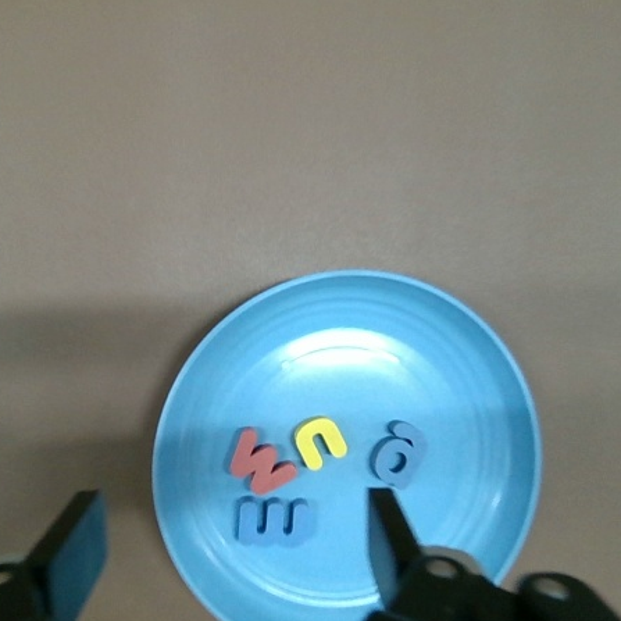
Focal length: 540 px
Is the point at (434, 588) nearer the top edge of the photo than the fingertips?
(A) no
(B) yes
(A) no
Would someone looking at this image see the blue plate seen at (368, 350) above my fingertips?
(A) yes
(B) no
(A) yes
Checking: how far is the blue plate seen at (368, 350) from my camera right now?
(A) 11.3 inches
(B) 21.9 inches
(A) 11.3 inches
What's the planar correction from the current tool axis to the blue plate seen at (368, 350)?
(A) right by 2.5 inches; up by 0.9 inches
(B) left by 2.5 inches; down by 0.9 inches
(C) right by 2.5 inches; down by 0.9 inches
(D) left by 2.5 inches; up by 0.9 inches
(A) right by 2.5 inches; up by 0.9 inches
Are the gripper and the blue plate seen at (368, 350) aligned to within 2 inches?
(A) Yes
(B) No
(B) No
